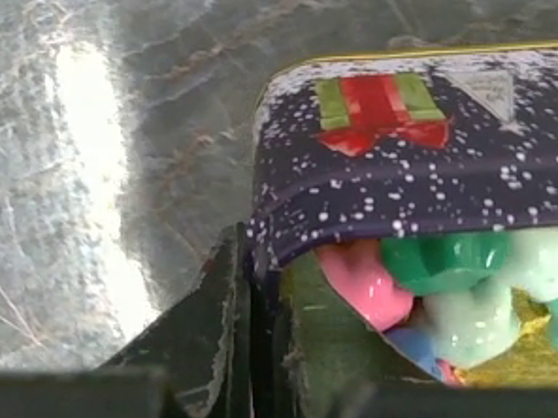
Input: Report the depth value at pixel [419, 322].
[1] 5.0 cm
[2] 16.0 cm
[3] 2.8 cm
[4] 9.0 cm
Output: 2
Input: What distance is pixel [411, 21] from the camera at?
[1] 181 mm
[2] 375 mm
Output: 1
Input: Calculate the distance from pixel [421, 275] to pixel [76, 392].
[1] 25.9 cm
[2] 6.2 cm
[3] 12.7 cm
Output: 3
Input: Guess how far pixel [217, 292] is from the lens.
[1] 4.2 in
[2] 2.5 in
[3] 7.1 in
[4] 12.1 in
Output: 1
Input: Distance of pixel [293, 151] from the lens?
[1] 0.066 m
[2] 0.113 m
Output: 2
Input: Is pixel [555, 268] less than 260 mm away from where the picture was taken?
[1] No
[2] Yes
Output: 2
